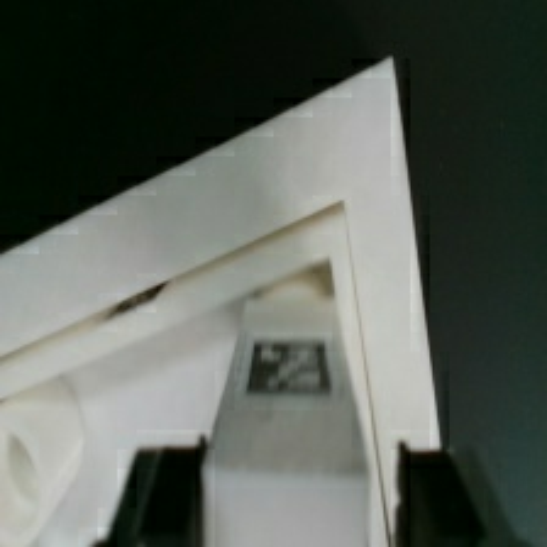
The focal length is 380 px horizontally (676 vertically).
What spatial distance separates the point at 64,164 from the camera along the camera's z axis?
0.158 meters

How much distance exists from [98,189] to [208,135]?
0.048 metres

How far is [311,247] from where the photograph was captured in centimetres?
12.6

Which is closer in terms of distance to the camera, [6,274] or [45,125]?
[6,274]

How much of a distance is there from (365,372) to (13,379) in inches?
5.05

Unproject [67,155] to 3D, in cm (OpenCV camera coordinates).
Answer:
(-8.6, -2.6, 15.8)

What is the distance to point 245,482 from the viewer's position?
0.064 meters

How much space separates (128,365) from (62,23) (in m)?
0.081

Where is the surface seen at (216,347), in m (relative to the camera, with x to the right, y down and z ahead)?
(-0.026, 0.018, 0.160)

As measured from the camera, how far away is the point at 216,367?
0.530 ft

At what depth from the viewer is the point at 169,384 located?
164 millimetres

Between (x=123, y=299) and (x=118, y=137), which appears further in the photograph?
(x=118, y=137)

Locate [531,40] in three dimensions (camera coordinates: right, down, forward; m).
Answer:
(0.090, -0.046, 0.137)

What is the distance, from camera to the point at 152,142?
15.4cm

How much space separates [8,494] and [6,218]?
64mm

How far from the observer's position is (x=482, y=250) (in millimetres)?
148

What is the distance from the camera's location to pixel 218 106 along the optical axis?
0.492 feet

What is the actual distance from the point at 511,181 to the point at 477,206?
13 mm

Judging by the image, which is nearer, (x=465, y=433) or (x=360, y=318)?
(x=360, y=318)

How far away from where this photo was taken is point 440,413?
15.7 centimetres

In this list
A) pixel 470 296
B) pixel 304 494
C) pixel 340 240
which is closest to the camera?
pixel 304 494

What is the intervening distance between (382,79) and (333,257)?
0.034 meters

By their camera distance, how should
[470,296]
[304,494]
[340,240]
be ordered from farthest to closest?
[470,296], [340,240], [304,494]
